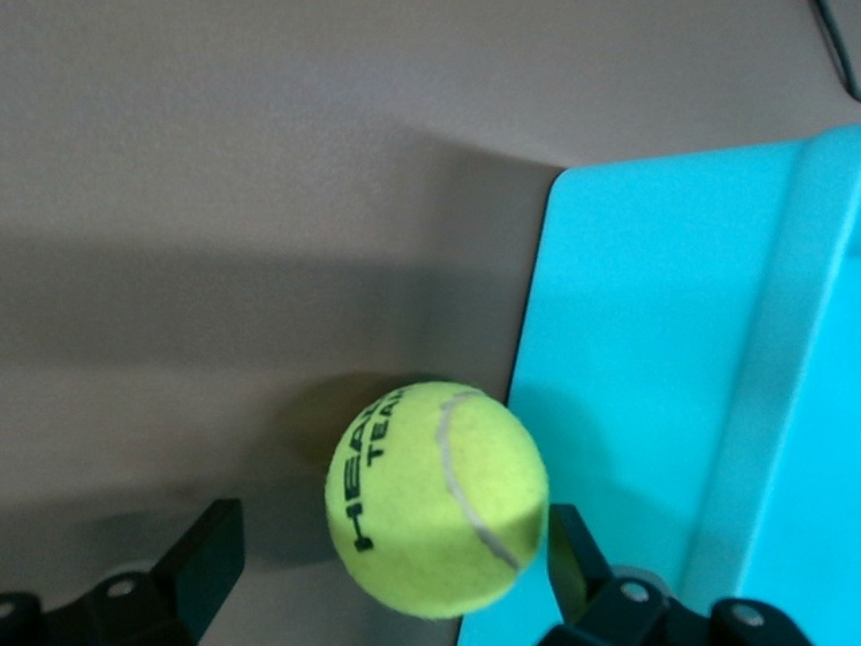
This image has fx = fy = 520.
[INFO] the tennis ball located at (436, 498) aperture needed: 63 millimetres
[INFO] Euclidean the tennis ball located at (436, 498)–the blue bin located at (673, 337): 85 millimetres
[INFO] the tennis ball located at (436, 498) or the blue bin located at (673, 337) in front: the tennis ball
